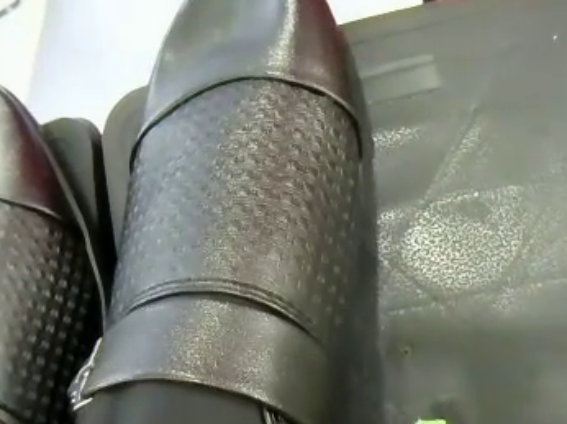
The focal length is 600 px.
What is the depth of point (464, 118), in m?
0.200
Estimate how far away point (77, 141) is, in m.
0.239
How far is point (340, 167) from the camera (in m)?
0.177
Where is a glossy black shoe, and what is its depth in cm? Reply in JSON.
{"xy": [215, 377], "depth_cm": 13.1}
